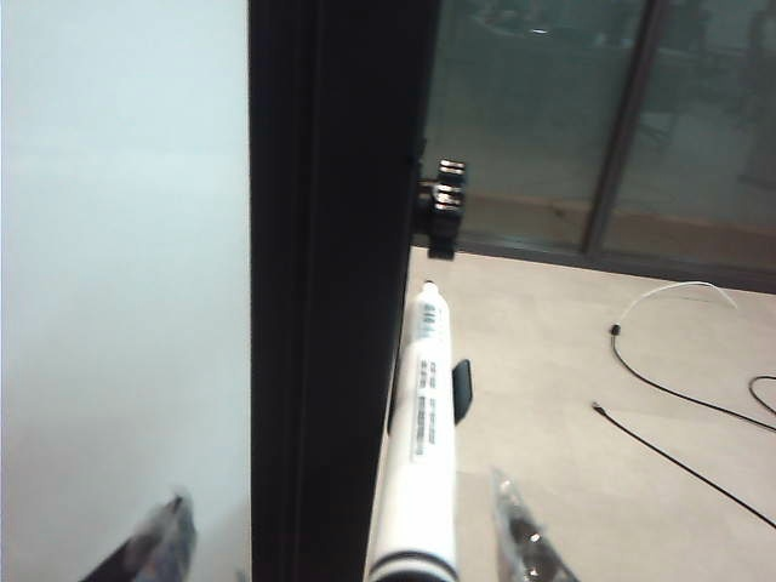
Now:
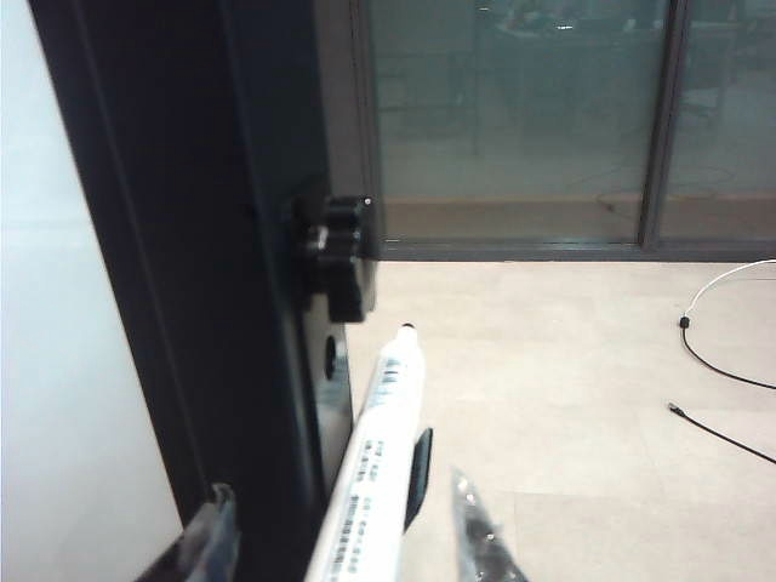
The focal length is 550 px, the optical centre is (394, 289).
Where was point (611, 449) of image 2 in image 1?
[536, 438]
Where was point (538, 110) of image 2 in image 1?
[506, 110]
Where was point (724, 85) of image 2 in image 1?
[679, 111]
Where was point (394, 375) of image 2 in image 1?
[432, 317]
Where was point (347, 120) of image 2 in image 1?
hidden
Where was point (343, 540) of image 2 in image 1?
[420, 423]
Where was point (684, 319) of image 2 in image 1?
[616, 327]
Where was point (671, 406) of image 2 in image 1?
[594, 405]
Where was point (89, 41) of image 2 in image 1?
[318, 15]
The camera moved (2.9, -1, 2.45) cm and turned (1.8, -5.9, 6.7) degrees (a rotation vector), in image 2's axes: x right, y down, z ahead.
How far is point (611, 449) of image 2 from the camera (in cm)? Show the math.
In image 1: (536, 438)
Lens distortion: small
With the camera's turn undone = (536, 438) rotated by (-1.8, 5.9, -6.7) degrees = (618, 440)
Shift in y = 440 − 449 = -9 px, too small to triangulate
Depth by eye ≈ 128.9 cm
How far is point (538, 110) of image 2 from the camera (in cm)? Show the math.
In image 1: (506, 110)
Lens distortion: small
With the camera's turn undone = (506, 110) rotated by (-1.8, 5.9, -6.7) degrees = (544, 109)
Shift in x = 544 − 538 = 6 px, too small to triangulate
Depth by eye ≈ 199.0 cm
